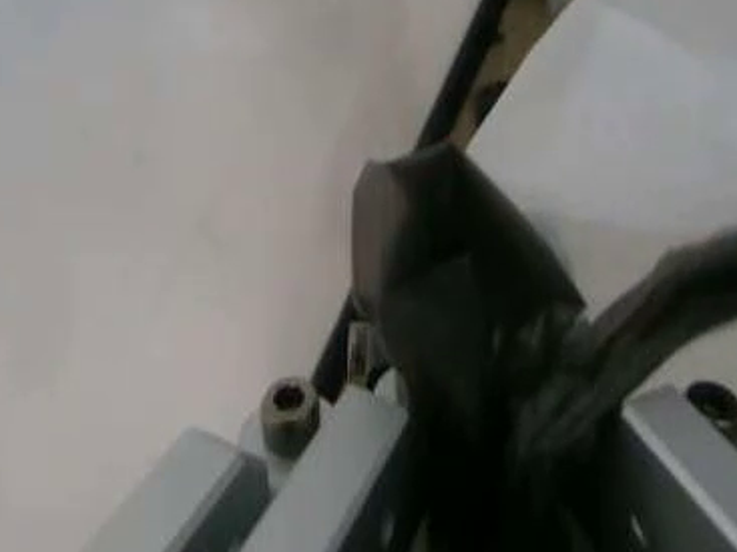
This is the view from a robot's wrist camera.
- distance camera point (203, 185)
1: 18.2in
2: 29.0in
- 1
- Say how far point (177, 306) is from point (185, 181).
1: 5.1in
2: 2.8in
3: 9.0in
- 2
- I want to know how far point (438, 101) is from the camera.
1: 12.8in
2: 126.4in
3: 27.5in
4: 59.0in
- 3
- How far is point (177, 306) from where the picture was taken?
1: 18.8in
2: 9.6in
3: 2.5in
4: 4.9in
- 1
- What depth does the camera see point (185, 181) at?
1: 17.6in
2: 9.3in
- 1
